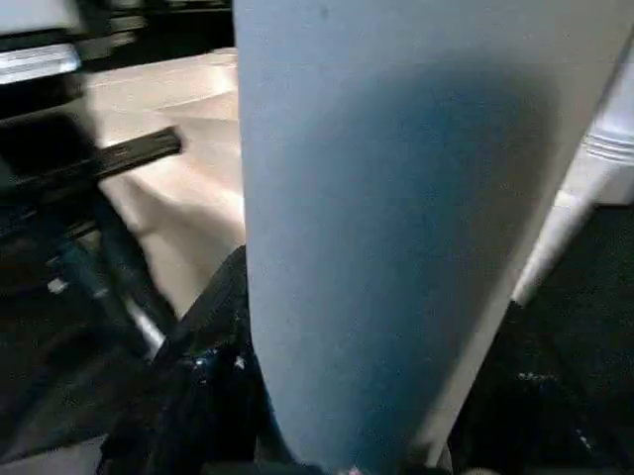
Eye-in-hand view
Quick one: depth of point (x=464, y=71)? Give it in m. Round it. Approximately 0.04 meters
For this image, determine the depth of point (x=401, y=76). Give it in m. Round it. Approximately 0.04 meters
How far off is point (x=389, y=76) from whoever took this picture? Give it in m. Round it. Approximately 0.04 meters
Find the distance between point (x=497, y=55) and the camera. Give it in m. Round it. Approximately 0.04 meters
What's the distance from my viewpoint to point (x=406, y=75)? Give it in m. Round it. Approximately 0.04 meters
